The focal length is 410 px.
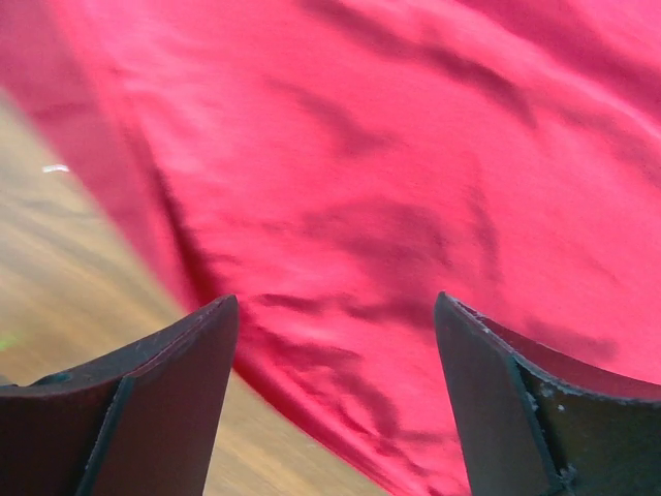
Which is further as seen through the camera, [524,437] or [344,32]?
[344,32]

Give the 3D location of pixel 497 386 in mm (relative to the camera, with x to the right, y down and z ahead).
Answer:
(36, 30, 91)

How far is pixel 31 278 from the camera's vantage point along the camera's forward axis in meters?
0.28

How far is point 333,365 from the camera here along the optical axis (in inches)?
8.77

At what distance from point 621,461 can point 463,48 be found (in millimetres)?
156

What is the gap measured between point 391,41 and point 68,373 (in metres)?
0.16

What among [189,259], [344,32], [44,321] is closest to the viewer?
[344,32]

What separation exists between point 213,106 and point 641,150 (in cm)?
19.0

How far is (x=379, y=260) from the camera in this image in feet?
0.65

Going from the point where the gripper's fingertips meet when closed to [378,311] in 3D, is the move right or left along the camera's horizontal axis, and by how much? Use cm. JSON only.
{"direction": "right", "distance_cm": 2.1}

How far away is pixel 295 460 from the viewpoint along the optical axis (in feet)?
0.83

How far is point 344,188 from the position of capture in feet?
0.64

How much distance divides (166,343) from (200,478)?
0.04m

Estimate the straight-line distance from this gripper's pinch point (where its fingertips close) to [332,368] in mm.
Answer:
87

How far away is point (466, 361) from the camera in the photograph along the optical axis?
11.3cm

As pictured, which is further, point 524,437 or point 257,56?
point 257,56

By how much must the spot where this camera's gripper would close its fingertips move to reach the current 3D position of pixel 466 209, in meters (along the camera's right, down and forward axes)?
(0.058, -0.038, 0.031)

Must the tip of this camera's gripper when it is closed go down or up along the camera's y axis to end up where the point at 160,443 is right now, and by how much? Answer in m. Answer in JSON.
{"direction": "down", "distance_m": 0.022}

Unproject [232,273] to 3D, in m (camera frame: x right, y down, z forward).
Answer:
(-0.059, 0.010, 0.227)

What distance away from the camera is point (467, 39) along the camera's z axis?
162 mm

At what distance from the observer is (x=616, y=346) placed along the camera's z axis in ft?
0.59

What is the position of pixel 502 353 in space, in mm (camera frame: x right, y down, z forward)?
(36, 22, 90)

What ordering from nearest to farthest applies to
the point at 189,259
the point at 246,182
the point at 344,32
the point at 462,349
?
the point at 462,349 → the point at 344,32 → the point at 246,182 → the point at 189,259

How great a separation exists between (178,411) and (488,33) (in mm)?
171

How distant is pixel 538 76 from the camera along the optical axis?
0.16 m

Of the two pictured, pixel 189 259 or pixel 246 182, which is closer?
pixel 246 182

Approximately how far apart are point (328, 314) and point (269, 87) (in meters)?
0.12
